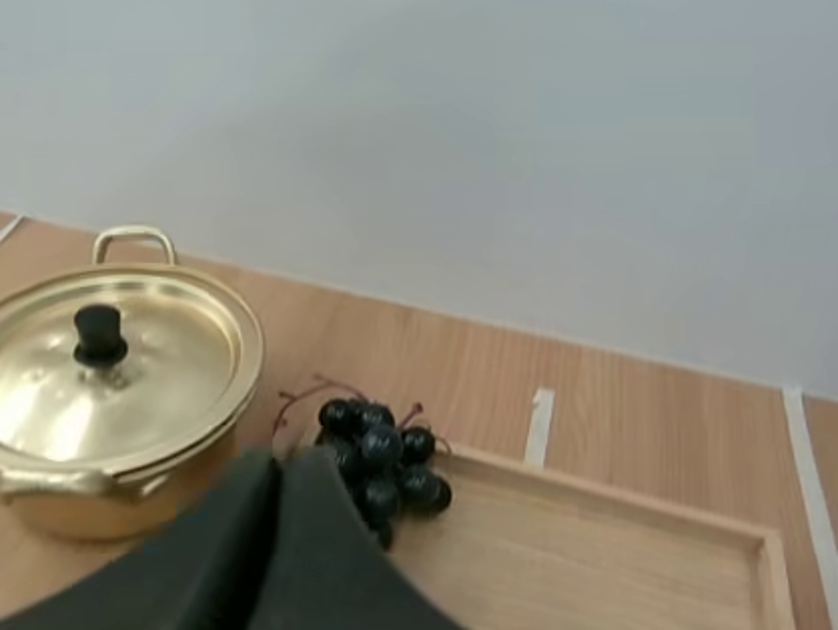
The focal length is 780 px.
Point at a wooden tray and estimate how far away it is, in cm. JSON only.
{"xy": [646, 604], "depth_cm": 38.6}
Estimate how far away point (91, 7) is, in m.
0.53
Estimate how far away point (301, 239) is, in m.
0.59
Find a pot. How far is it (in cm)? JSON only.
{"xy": [95, 394], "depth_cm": 39.1}
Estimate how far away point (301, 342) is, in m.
0.55
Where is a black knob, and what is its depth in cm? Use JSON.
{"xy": [99, 350], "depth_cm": 40.3}
